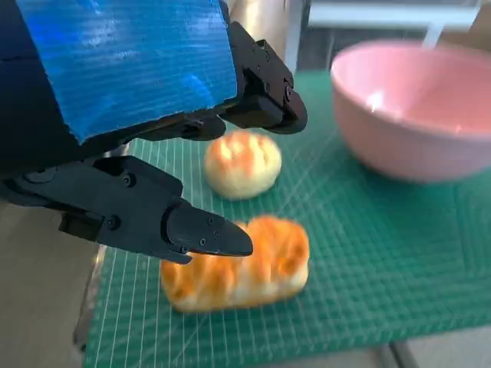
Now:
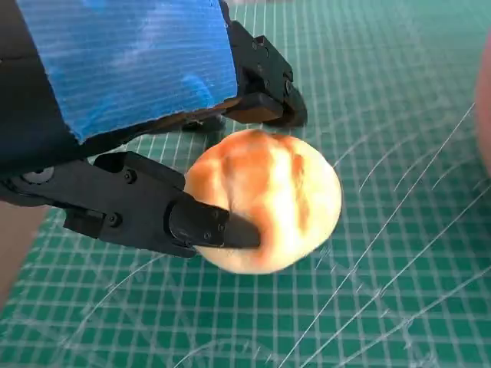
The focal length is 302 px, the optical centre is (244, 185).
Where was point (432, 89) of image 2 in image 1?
[320, 120]
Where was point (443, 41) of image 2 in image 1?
[323, 100]
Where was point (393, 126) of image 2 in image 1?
[304, 135]
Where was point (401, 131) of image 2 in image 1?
[308, 137]
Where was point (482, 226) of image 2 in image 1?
[346, 170]
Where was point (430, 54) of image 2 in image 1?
[318, 106]
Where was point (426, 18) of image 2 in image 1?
[314, 89]
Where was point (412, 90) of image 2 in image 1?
[311, 121]
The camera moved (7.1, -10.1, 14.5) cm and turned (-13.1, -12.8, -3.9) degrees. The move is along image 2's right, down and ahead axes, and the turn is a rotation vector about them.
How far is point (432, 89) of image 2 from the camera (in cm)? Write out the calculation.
Same point in image 1: (320, 120)
Lens distortion: small
Corrected for the turn = (320, 120) rotated by (13.1, 12.8, 3.9) degrees = (416, 41)
Shift in y = 41 - 89 = -48 px
Pixels from centre = 41 - 185 = -144 px
Depth = (focal length · move down - pixels from centre · move ahead) / shift = (302 · (-10.1) - (-144) · 14.5) / (-48) = (-3050.2 - (-2088)) / (-48) = -962.2 / (-48) = 20.0 cm
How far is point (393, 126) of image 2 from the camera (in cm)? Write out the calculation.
Same point in image 1: (304, 135)
Lens distortion: small
Corrected for the turn = (304, 135) rotated by (13.1, 12.8, 3.9) degrees = (393, 60)
Shift in y = 60 - 126 = -66 px
Pixels from centre = 60 - 185 = -125 px
Depth = (focal length · move down - pixels from centre · move ahead) / shift = (302 · (-10.1) - (-125) · 14.5) / (-66) = (-3050.2 - (-1812.5)) / (-66) = -1237.7 / (-66) = 18.8 cm
